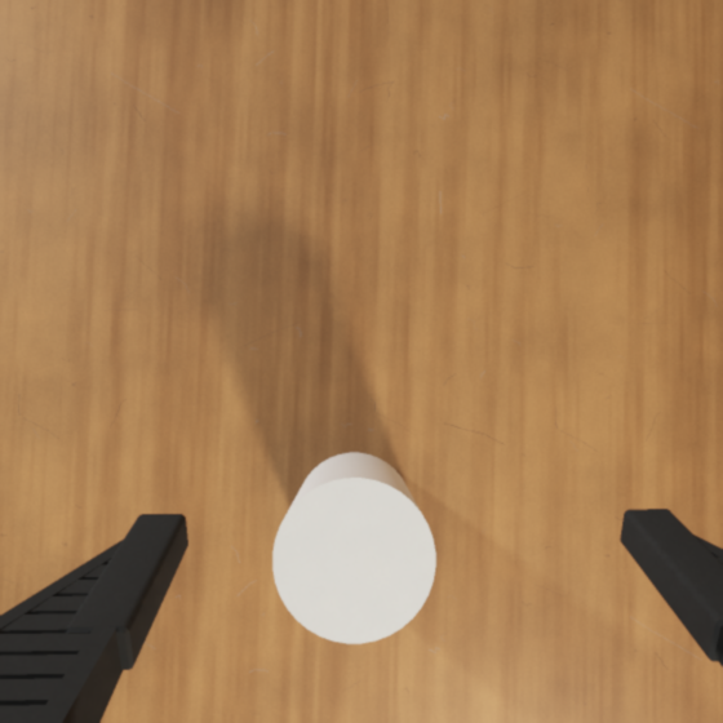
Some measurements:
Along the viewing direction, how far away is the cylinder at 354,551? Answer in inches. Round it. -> 7 inches
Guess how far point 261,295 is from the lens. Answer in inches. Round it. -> 10 inches
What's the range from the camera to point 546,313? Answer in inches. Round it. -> 10 inches
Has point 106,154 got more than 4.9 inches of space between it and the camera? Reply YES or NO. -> YES
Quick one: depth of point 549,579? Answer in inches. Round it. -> 10 inches
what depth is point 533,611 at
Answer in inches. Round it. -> 10 inches
